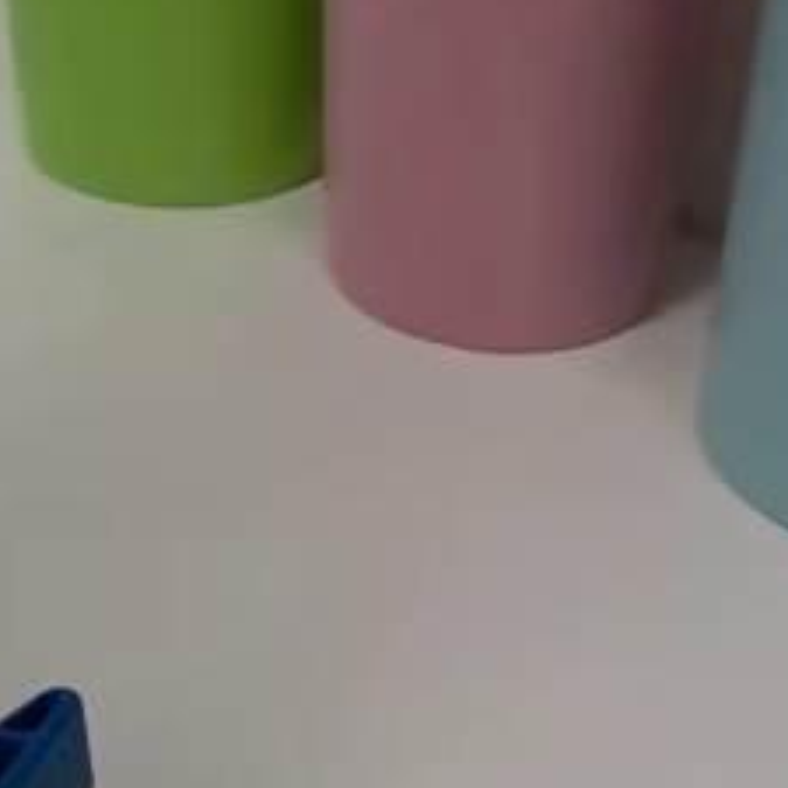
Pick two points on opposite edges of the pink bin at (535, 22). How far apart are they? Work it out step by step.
True size ~ 13.7 cm
Edges: (330, 22), (695, 22)
Size in the image = 695 - 330 = 365 px
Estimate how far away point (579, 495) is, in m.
0.490
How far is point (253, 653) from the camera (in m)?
0.409
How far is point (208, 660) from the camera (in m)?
0.406
